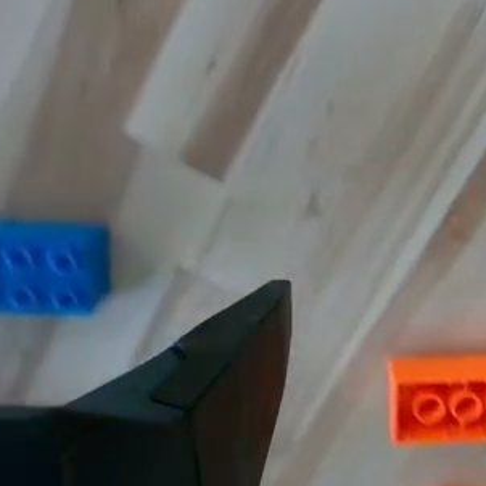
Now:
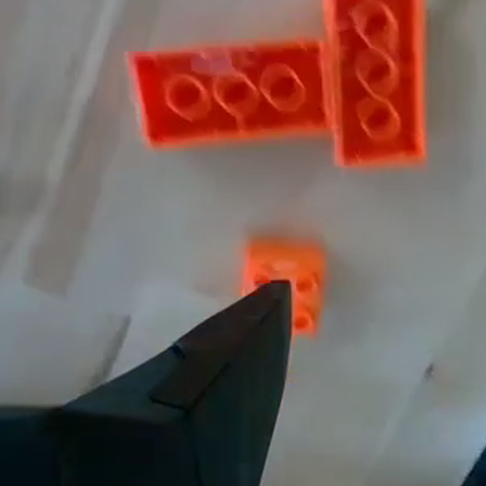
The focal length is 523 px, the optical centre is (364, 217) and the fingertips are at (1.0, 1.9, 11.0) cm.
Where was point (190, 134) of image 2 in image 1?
[426, 434]
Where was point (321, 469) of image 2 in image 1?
out of view
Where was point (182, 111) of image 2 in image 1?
[423, 418]
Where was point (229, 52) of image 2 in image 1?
[469, 382]
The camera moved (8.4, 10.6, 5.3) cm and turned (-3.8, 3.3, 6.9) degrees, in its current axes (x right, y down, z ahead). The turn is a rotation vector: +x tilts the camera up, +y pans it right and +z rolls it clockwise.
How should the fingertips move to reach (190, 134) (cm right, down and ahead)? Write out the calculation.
Match in image 1: (426, 434)
Lens distortion: small
With the camera's turn undone = (426, 434) rotated by (3.8, -3.3, -6.9) degrees = (417, 386)
Disparity in y = 386 - 134 = 252 px
Pixels from centre = 386 - 217 = 169 px
Depth = (focal length * move down - pixels from centre * move ahead) / disparity = (523 * 10.6 - 169 * 5.3) / 252 = (5543.8 - 895.7) / 252 = 4648.1 / 252 = 18.4 cm
Right of the camera = (x - centre x) * depth / focal length = (190 - 364) * 18.4 / 523 = -6.1 cm
Down from the camera = (y - centre y) * depth / focal length = (134 - 217) * 18.4 / 523 = -2.9 cm
Offset = (right, down, depth) - fingertips = (-6.1, -2.9, 18.4) - (1.0, 1.9, 11.0) = (-7.1, -4.8, 7.4) cm
Between the fingers? no
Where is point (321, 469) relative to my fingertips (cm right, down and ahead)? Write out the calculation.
Match in image 1: out of view, so can't triangulate
Depth: about 27.2 cm
Right of the camera = (x - centre x) * depth / focal length = (321 - 364) * 27.2 / 523 = -2.2 cm
Down from the camera = (y - centre y) * depth / focal length = (469 - 217) * 27.2 / 523 = 13.1 cm
Offset = (right, down, depth) - fingertips = (-2.2, 13.1, 27.2) - (1.0, 1.9, 11.0) = (-3.2, 11.2, 16.2) cm
Between the fingers? no
